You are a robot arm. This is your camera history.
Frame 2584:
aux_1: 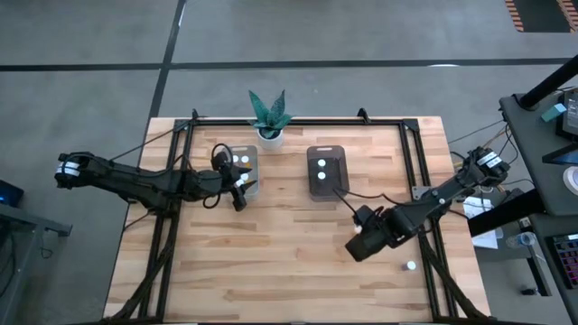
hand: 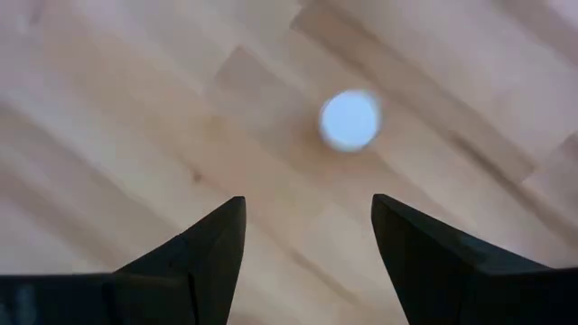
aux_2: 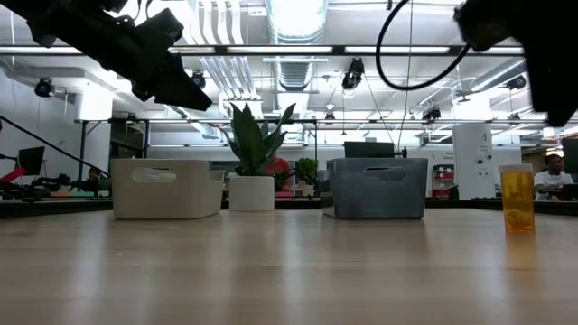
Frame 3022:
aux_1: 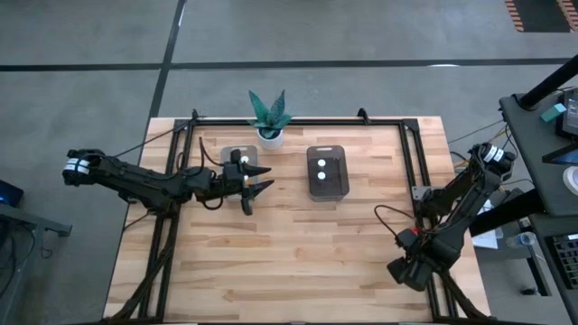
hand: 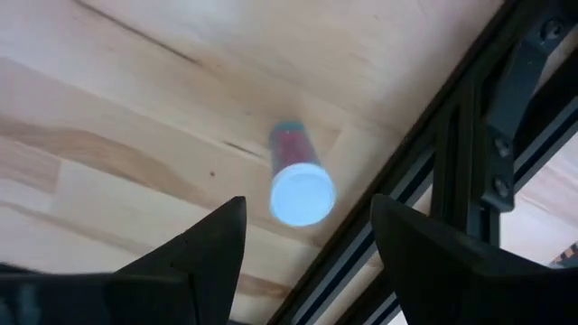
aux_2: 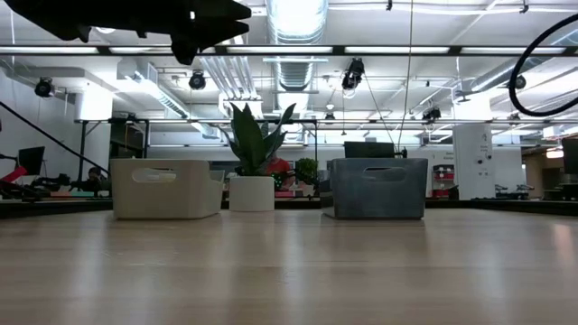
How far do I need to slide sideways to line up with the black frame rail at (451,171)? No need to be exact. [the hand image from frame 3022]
About 0.06 metres right, I think.
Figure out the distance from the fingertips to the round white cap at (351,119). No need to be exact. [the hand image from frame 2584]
Approximately 0.05 metres.
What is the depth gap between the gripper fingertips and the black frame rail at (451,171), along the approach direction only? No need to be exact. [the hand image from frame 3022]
About 0.02 metres along the axis.
